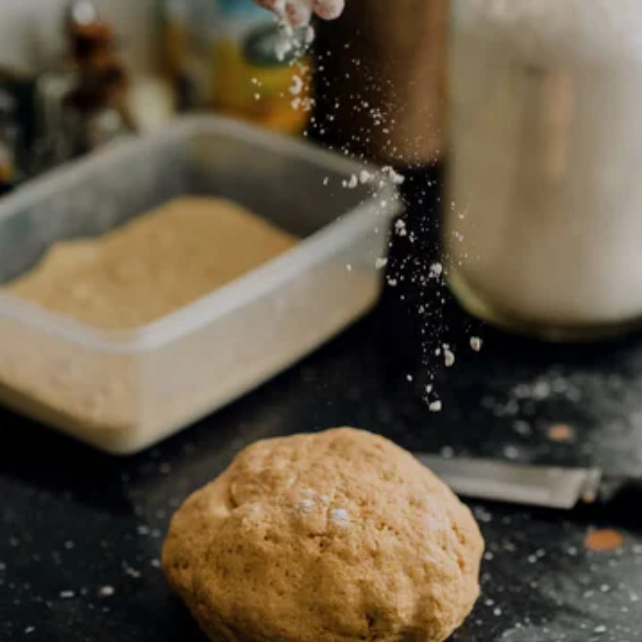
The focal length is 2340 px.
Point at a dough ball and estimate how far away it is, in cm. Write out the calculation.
Pixel: (324, 551)
Edges: (163, 551), (478, 558)
Apparent size = √((478 − 163)² + (558 − 551)²) = 315 px
True size ≈ 12.1 cm
Distance = focal length × true size ÷ apparent size = 2340 × 12.1 ÷ 315 = 89.9 cm
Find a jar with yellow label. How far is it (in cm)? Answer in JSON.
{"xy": [231, 49], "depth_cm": 126.3}
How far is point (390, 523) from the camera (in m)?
0.899
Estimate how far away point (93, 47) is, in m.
1.223
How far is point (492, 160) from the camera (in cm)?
108.7
